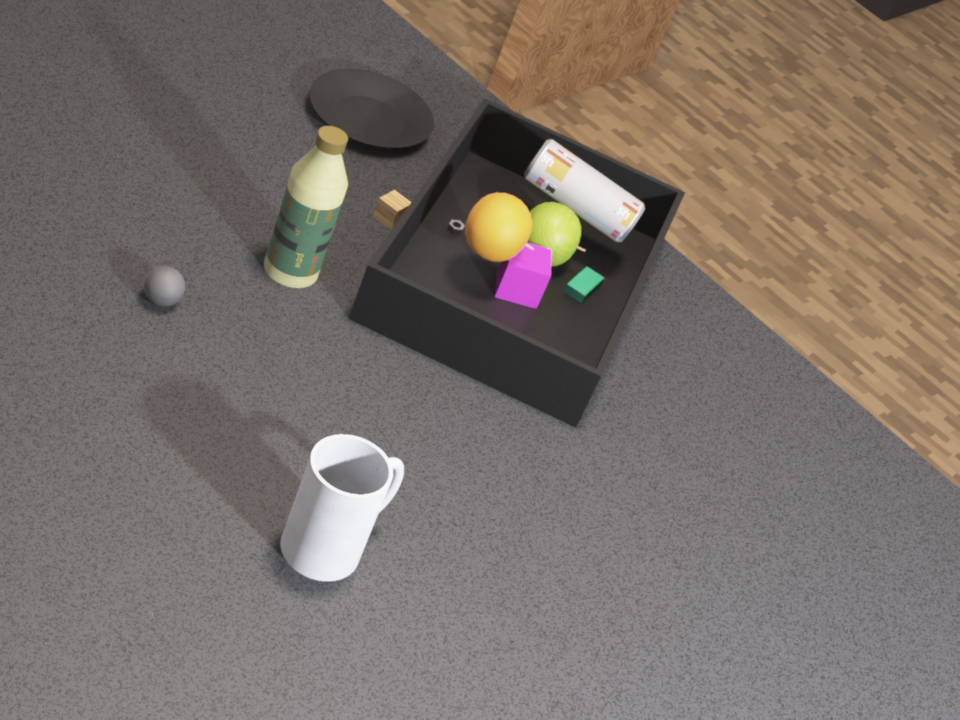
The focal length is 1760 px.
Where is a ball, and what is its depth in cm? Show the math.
Position in the image: (164, 286)
Endpoints: (150, 272), (178, 300)
Span in pixels = sqrt((178 - 150)**2 + (300 - 272)**2) = 40 px
Real span ~ 3.9 cm
Depth = focal length * real span / span in pixels = 1760 * 3.9 / 40 = 171.6 cm
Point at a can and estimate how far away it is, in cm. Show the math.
Position in the image: (584, 191)
Endpoints: (535, 156), (633, 225)
Span in pixels = sqrt((633 - 535)**2 + (225 - 156)**2) = 120 px
Real span ~ 13.3 cm
Depth = focal length * real span / span in pixels = 1760 * 13.3 / 120 = 195.1 cm
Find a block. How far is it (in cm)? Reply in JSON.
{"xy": [584, 284], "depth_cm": 195.9}
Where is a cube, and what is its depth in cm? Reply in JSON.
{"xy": [390, 208], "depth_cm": 193.7}
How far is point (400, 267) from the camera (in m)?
1.902
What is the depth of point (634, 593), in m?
1.659
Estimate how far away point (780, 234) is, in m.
3.619
